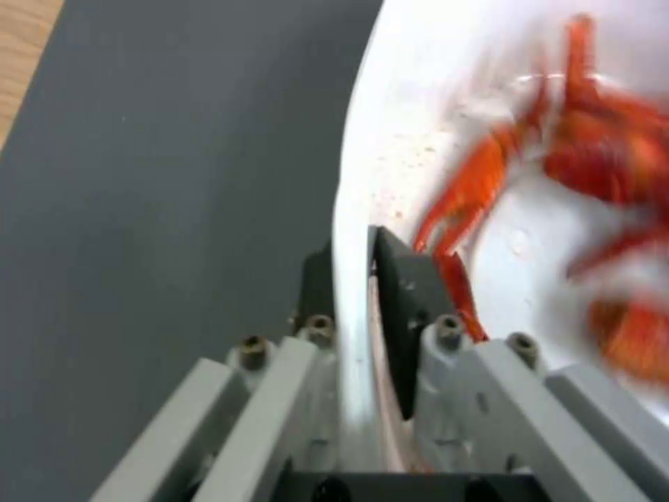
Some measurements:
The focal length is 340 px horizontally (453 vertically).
Give the depth of the point at (x=78, y=386) relative to the camera. Measure in m. Reply in plain English.

The depth at the point at (x=78, y=386) is 0.143 metres.

I'd like the distance from the camera to the point at (x=63, y=165). Measure in m. Reply in plain English.

From the viewpoint of this photo, the point at (x=63, y=165) is 0.163 metres away.

please estimate depth for the point at (x=17, y=129)
Measure in m. Reply in plain English.

In camera coordinates, the point at (x=17, y=129) has a depth of 0.164 metres.

